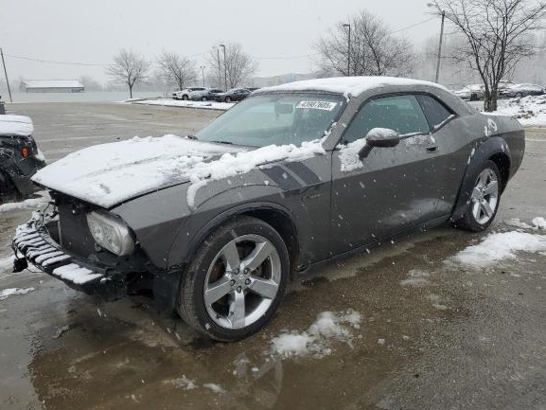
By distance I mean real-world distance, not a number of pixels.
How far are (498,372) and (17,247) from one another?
3012 millimetres

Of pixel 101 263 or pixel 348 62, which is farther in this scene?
pixel 348 62

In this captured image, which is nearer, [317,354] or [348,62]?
[317,354]

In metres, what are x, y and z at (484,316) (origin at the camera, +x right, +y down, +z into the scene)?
(1.41, 0.75, 3.13)

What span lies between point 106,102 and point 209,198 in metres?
54.7

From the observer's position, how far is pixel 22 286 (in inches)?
143

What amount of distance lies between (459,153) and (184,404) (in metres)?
3.13

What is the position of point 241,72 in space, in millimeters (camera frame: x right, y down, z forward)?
(-4325, -18328, 63321)

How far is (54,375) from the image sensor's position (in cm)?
253

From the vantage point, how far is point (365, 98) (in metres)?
3.51

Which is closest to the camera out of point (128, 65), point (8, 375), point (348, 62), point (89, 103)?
point (8, 375)

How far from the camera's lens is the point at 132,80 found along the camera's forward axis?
226 ft

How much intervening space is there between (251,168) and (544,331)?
2.09m

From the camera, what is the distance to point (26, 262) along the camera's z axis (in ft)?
10.2

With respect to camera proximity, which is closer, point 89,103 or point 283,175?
point 283,175

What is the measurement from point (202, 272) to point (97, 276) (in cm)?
56

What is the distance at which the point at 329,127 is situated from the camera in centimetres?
330

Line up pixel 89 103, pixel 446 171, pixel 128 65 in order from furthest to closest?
1. pixel 128 65
2. pixel 89 103
3. pixel 446 171

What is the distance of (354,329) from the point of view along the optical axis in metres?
2.97

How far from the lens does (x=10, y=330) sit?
298 cm

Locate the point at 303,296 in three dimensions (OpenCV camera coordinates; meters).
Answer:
(0.22, 0.68, 3.42)

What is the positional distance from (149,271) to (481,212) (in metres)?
3.51

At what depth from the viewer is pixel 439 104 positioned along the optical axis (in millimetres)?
4217
